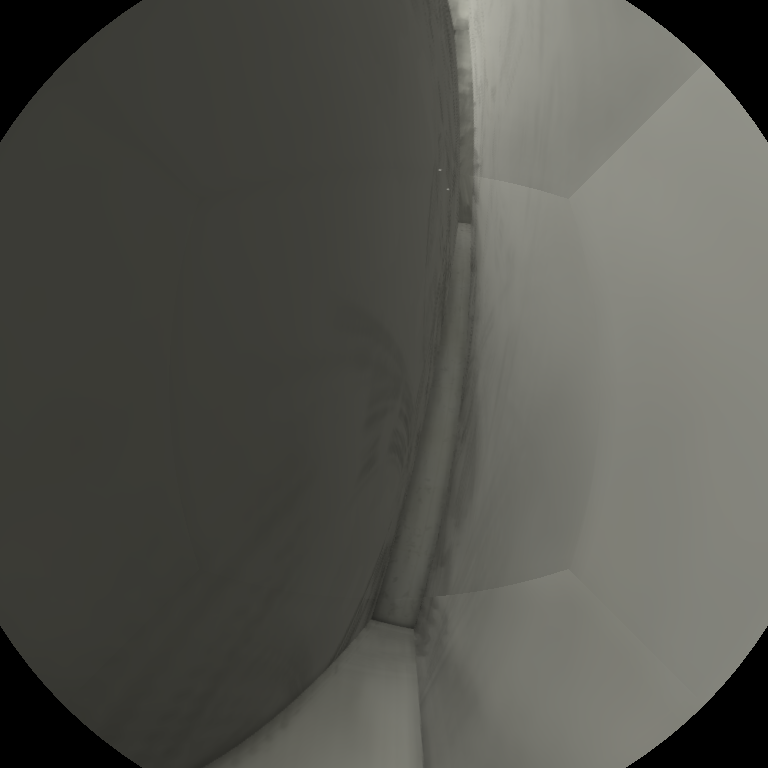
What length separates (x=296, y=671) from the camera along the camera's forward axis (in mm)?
167

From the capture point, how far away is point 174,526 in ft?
0.23

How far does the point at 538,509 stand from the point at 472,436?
0.46 m

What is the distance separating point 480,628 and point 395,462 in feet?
1.39

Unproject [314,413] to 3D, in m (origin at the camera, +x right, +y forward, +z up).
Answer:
(-0.046, 0.177, -0.020)

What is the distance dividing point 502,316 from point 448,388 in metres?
0.97

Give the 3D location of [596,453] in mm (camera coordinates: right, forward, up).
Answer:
(99, 98, -32)

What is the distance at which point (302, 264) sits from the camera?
132 mm

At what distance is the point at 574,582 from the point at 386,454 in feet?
1.28

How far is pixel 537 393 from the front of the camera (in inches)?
8.00

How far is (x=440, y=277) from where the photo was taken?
1.04 meters

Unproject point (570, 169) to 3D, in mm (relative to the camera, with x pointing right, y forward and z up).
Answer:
(134, 120, 154)

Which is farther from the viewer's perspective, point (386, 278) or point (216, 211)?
point (386, 278)

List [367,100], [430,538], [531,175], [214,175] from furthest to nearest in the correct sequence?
[430,538]
[531,175]
[367,100]
[214,175]

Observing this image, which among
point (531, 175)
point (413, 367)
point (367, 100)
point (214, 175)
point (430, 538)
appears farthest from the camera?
point (430, 538)

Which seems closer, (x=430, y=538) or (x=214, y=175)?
(x=214, y=175)

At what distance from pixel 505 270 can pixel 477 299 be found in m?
0.66

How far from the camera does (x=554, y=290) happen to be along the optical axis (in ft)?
0.59

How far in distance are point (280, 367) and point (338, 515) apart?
7.36 inches

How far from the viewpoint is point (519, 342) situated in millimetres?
287

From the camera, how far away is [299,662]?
17.5 centimetres

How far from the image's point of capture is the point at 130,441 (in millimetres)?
55

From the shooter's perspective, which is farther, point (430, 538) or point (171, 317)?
point (430, 538)
